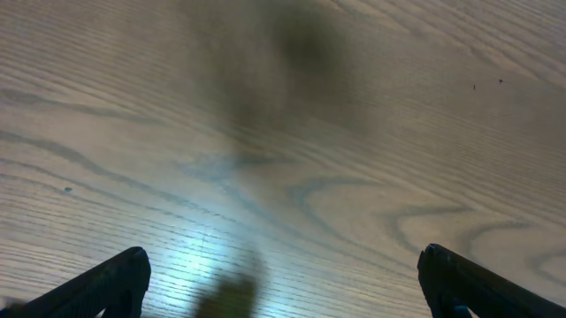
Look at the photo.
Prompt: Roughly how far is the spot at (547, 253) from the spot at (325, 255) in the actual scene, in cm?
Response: Around 27.9 cm

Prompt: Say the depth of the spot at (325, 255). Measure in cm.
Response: Around 30.8 cm

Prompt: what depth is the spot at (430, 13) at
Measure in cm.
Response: Around 34.2 cm

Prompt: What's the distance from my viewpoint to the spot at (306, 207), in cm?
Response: Around 30.8 cm

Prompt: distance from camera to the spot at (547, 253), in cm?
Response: Around 34.6 cm

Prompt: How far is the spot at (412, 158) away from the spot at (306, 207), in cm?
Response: Around 13.5 cm

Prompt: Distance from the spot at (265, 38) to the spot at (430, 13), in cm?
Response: Around 20.2 cm

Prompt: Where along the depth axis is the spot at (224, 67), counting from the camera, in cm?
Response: Around 30.5 cm

